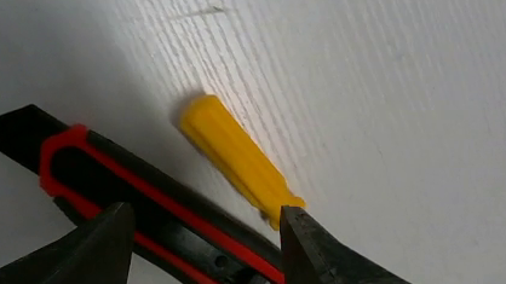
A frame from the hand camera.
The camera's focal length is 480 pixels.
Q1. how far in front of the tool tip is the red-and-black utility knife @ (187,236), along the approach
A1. 1.1 cm

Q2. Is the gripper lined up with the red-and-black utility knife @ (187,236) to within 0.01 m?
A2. no

